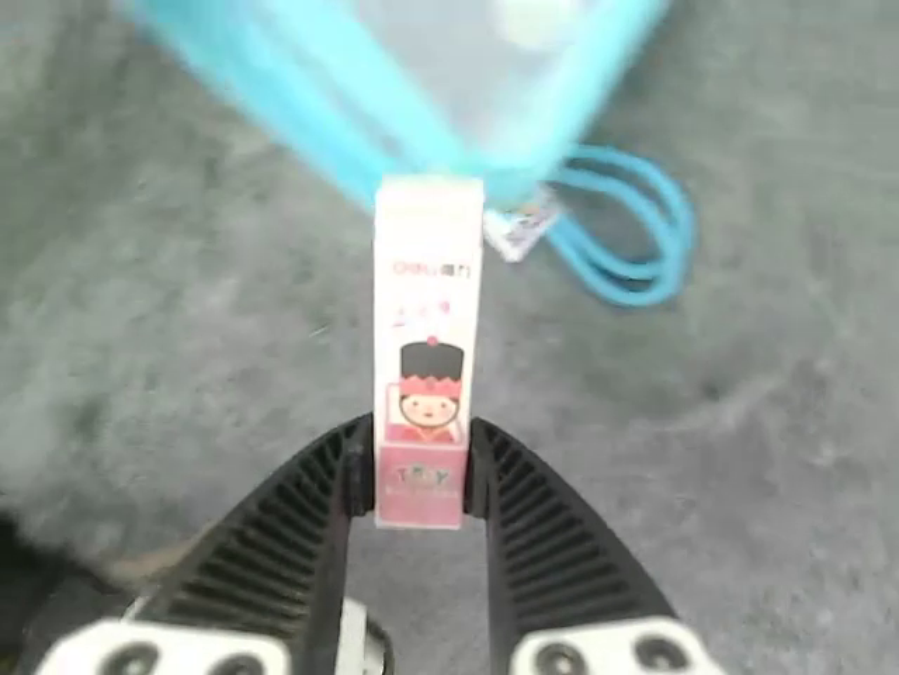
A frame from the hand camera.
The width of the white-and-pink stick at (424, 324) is 2 centimetres.
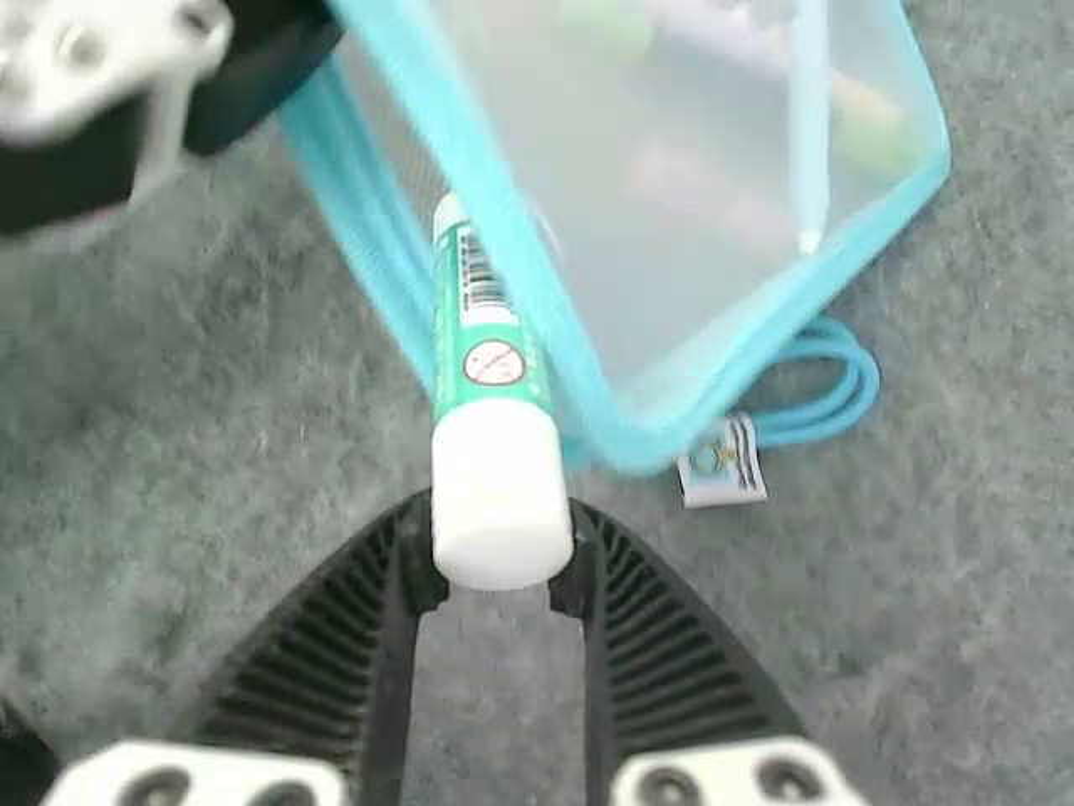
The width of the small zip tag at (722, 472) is 3 centimetres.
